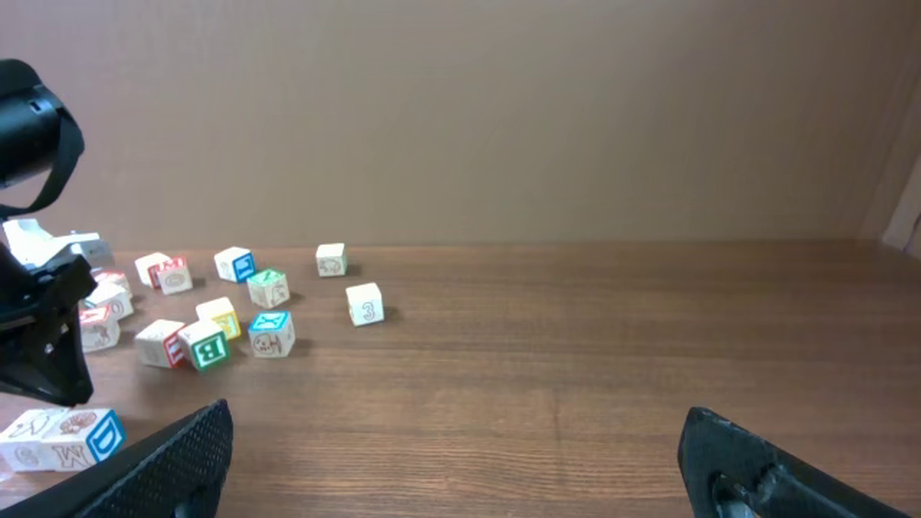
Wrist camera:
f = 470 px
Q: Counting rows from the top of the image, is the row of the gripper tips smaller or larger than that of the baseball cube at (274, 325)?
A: larger
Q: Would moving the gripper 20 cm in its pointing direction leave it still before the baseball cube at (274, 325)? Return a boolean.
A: true
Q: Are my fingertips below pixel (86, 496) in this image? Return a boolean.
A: false
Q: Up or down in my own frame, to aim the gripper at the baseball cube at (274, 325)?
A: down
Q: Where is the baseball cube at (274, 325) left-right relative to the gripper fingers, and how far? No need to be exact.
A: left by 16 cm
